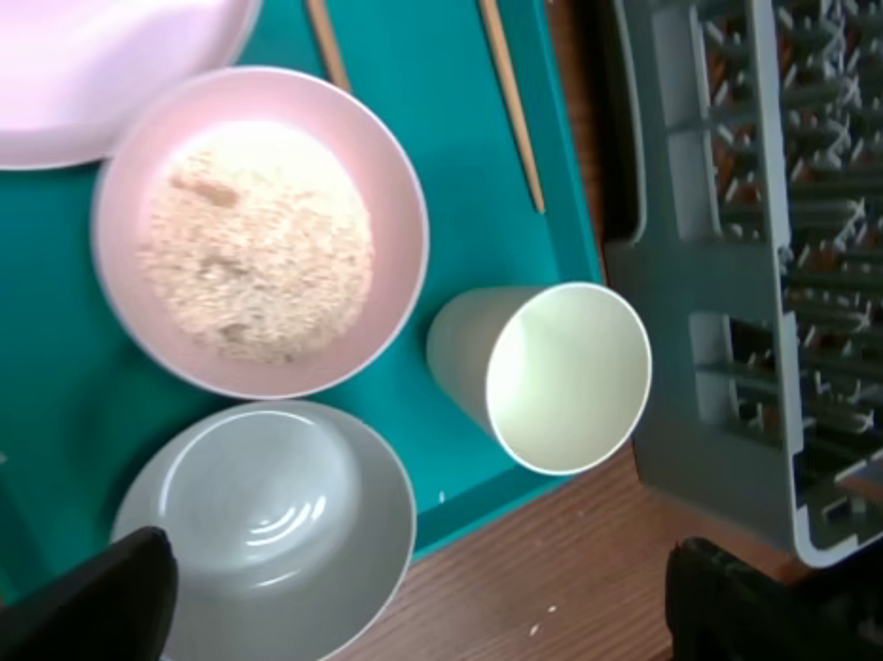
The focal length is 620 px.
- To move the pale grey bowl at [277, 495] toward the frame edge it is already nearest, should the wrist yaw left or right?
= right
- If a curtain were drawn across the photo starting from the left edge, would the pale grey bowl at [277, 495] be hidden before the centre is?
= yes
